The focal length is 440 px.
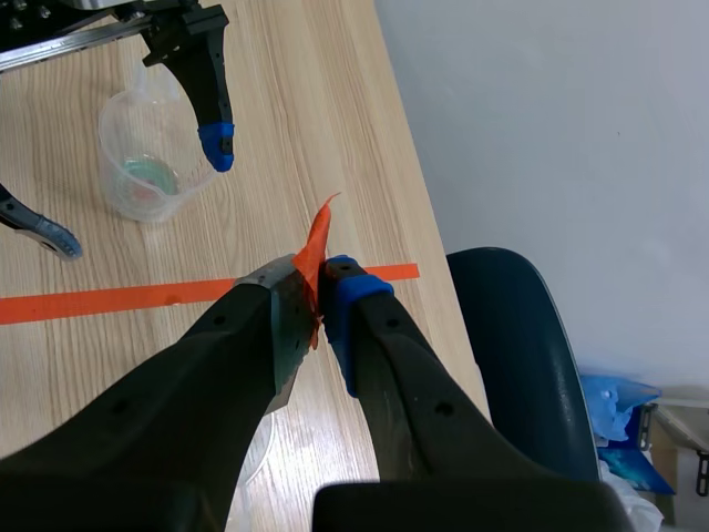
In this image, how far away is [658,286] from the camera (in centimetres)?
130.3

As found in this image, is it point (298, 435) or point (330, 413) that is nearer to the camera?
point (298, 435)

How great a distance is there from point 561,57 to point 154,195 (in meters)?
0.824

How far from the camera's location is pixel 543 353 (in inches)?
23.71

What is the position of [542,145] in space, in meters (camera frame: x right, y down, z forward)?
(0.424, -0.275, 1.007)

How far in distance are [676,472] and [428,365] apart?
2.999m

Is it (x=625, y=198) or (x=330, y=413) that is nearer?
(x=330, y=413)

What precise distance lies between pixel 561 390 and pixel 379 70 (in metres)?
0.538

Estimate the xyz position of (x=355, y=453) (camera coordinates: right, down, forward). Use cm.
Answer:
(-0.6, 19.7, 44.7)

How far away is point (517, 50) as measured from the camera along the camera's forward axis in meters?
0.846

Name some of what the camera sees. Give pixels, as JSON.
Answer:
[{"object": "clear cup", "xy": [147, 155]}]

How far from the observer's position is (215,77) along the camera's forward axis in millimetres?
241

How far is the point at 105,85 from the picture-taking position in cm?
40.7

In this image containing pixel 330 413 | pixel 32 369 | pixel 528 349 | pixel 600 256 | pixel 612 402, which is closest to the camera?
pixel 32 369

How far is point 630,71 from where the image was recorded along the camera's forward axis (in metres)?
0.819

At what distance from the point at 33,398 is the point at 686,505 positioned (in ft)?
9.722

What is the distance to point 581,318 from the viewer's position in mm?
1543

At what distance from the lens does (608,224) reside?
114.8 centimetres
